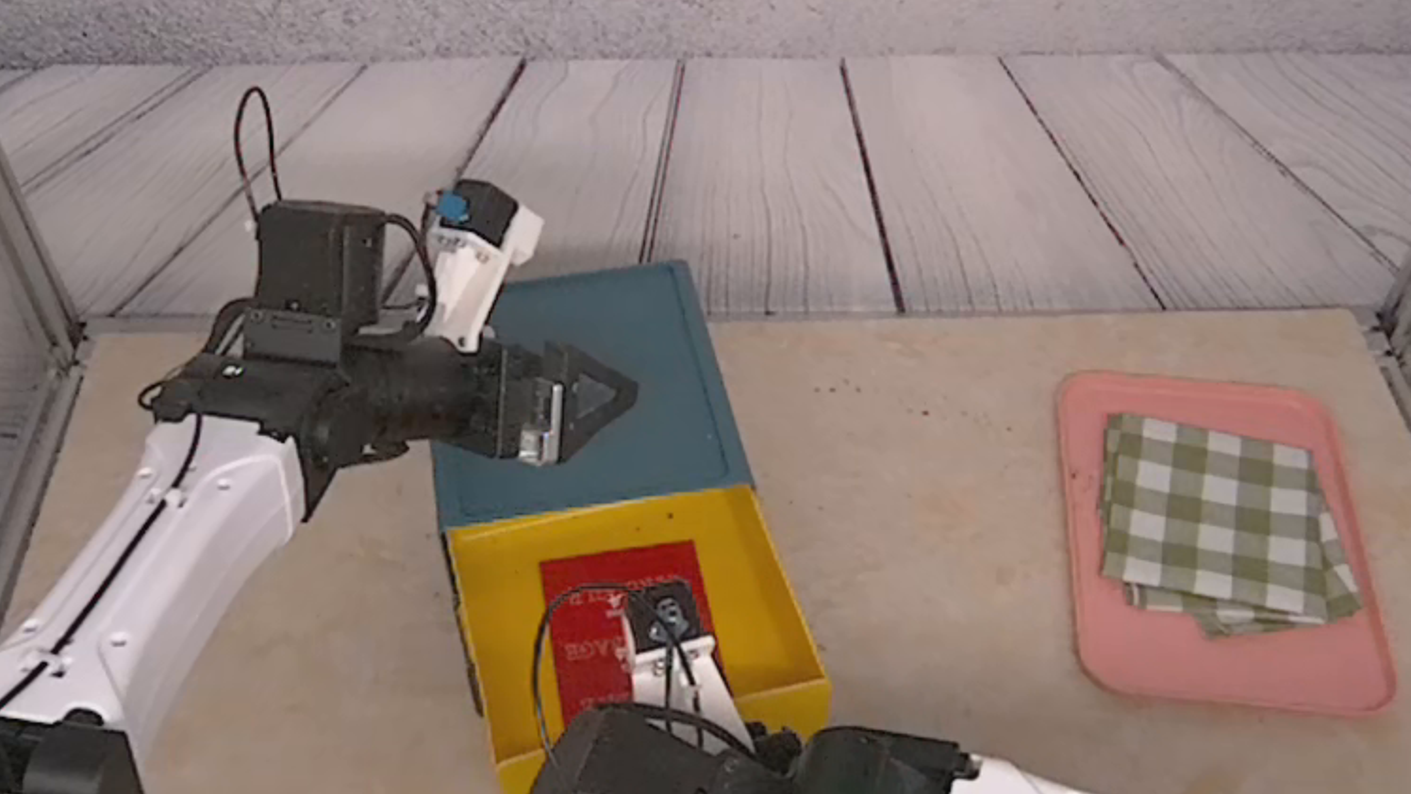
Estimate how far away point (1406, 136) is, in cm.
113.6
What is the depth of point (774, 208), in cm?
118.8
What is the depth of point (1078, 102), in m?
1.11
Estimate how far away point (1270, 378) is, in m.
1.20
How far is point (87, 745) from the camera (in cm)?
47.6
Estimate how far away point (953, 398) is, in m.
1.19
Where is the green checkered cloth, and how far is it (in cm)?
(1221, 530), 107.5 cm
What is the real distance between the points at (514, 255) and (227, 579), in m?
0.27
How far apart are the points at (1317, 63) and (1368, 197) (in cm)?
15.7
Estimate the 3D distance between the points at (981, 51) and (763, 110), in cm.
17.2
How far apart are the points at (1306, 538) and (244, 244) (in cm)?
88.2
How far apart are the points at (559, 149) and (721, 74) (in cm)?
14.5
